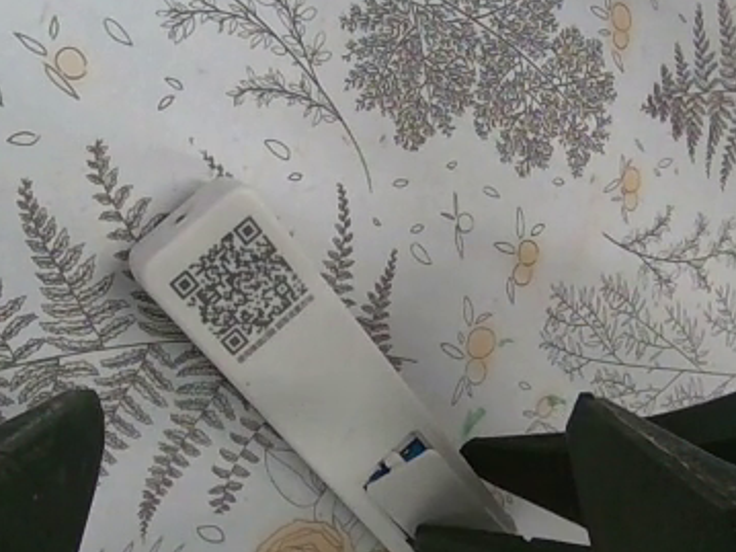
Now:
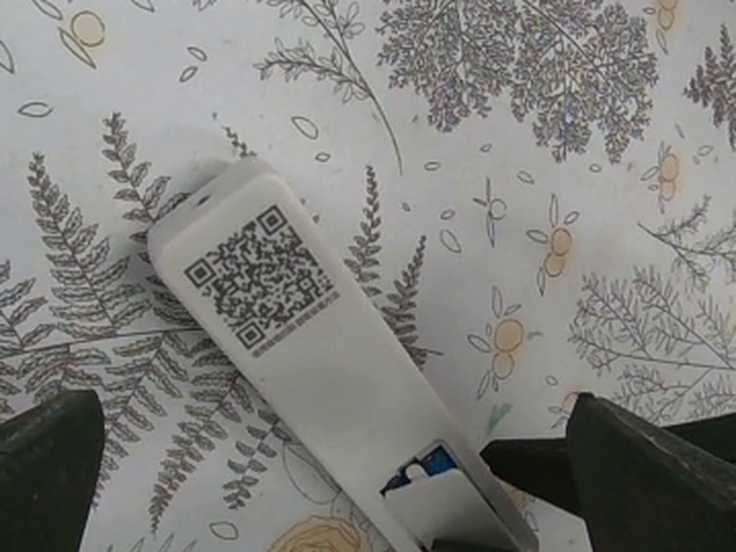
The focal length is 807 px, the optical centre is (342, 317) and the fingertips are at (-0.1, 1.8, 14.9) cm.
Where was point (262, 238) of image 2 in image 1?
[239, 248]
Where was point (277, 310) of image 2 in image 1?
[258, 316]
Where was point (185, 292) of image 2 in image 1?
[171, 302]
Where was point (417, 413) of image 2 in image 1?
[397, 412]
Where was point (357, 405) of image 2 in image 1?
[339, 403]
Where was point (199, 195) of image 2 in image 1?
[178, 214]
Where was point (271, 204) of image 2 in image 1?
[246, 215]
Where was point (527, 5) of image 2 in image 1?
[486, 30]
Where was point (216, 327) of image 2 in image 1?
[201, 335]
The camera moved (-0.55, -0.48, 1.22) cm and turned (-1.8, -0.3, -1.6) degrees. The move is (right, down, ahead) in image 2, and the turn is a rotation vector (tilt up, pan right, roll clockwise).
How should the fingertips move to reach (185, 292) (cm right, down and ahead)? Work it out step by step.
Match in image 1: (171, 302)
Lens distortion: small, but the point shifts too little to triangulate reliably
Estimated depth: about 18.1 cm
Right of the camera = (x - centre x) * depth / focal length = (185 - 342) * 18.1 / 807 = -3.5 cm
Down from the camera = (y - centre y) * depth / focal length = (292 - 317) * 18.1 / 807 = -0.6 cm
From the fingertips = (right, down, depth) - fingertips = (-3.5, -0.6, 18.1) - (-0.1, 1.8, 14.9) = (-3.4, -2.4, 3.2) cm
Between the fingers? no
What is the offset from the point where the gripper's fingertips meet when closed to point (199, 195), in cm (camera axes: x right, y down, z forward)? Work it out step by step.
Match in image 1: (178, 214)
Lens distortion: small
Without the rotation = (178, 214) rotated by (1.8, 0.3, 1.6) degrees = (185, 184)
Disparity in x = 185 - 199 = -14 px
Pixels from centre = 185 - 342 = -157 px
Depth = (focal length * move right - pixels from centre * move ahead) / disparity = (807 * (-0.55) - (-157) * 1.22) / (-14) = (-443.85 - (-191.54)) / (-14) = -252.31 / (-14) = 18.0 cm
Right of the camera = (x - centre x) * depth / focal length = (199 - 342) * 18.0 / 807 = -3.2 cm
Down from the camera = (y - centre y) * depth / focal length = (195 - 317) * 18.0 / 807 = -2.7 cm
From the fingertips = (right, down, depth) - fingertips = (-3.2, -2.7, 18.0) - (-0.1, 1.8, 14.9) = (-3.1, -4.5, 3.1) cm
Between the fingers? no
